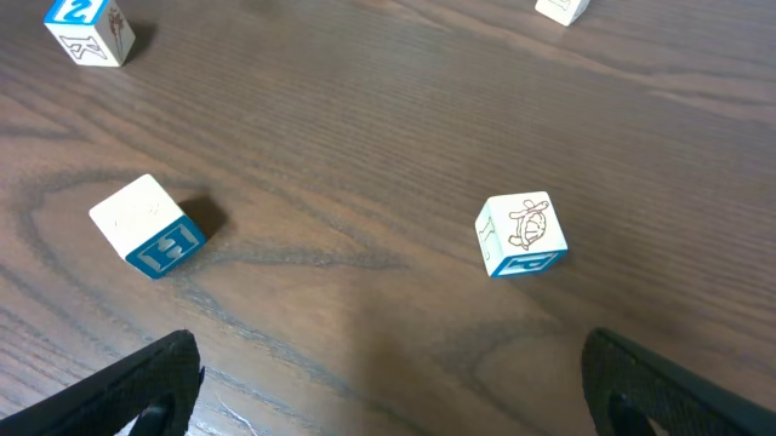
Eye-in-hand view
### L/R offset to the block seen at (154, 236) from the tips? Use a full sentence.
The sideways correction needed to align the end effector with the block seen at (154, 236) is 10 centimetres to the left.

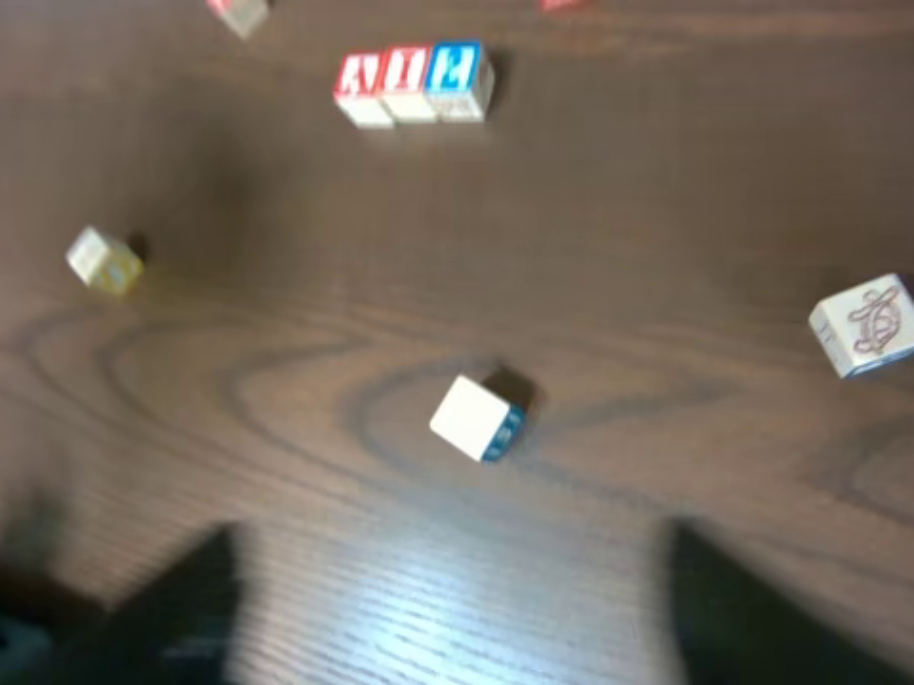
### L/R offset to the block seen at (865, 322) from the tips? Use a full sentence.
The sideways correction needed to align the end effector with the block seen at (865, 322) is 17 centimetres to the right.

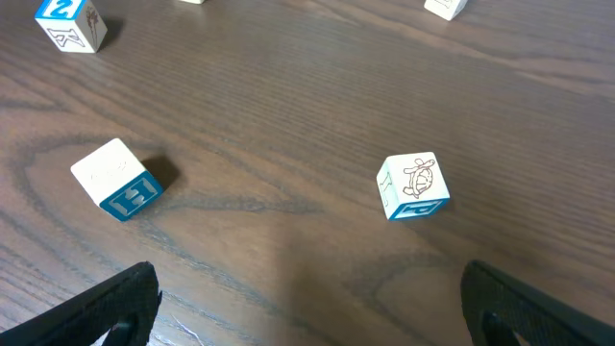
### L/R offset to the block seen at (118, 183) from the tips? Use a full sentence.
The sideways correction needed to align the end effector with the block seen at (118, 183) is 10 centimetres to the left.

